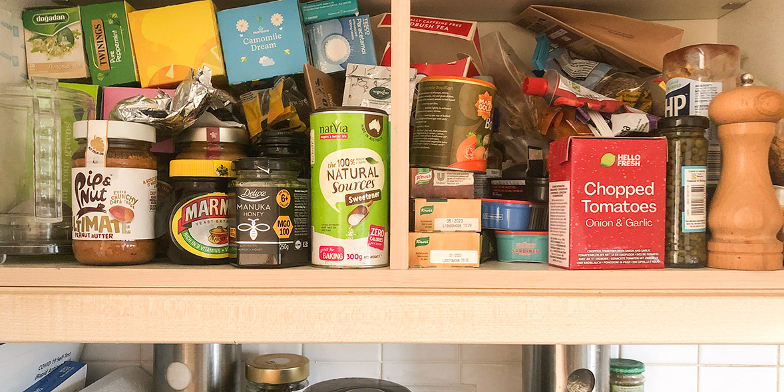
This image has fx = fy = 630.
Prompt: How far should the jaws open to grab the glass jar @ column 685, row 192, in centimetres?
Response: Roughly 3cm

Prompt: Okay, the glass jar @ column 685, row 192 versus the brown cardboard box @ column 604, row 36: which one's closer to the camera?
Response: The glass jar

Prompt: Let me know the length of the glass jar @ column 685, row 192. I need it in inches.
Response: Roughly 5in

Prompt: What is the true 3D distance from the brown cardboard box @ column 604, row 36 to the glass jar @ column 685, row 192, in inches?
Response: Roughly 8in

